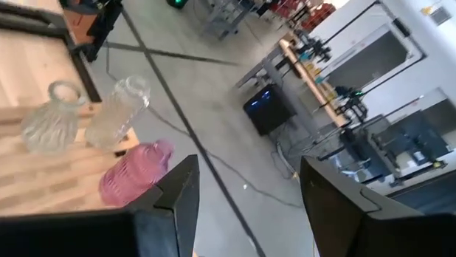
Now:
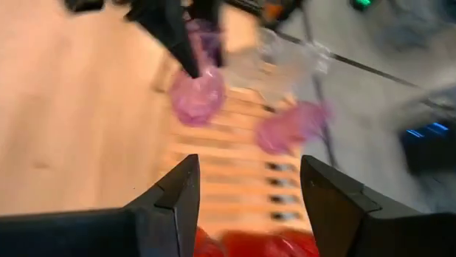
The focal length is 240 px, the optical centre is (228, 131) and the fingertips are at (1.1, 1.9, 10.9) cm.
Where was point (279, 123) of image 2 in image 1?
[126, 170]
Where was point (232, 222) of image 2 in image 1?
out of view
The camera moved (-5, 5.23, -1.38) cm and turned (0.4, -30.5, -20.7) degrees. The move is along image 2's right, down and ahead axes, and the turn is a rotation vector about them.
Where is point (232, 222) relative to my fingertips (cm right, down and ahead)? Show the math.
In image 1: out of view, so can't triangulate
Estimated depth ≈ 34.3 cm
Right of the camera = (x − centre x) × depth ÷ focal length = (232 − 228) × 34.3 ÷ 240 = 0.6 cm
Down from the camera = (y − centre y) × depth ÷ focal length = (222 − 131) × 34.3 ÷ 240 = 13.0 cm
Offset = (right, down, depth) − fingertips = (0.6, 13.0, 34.3) − (1.1, 1.9, 10.9) = (-0.5, 11.1, 23.4) cm
Between the fingers? no
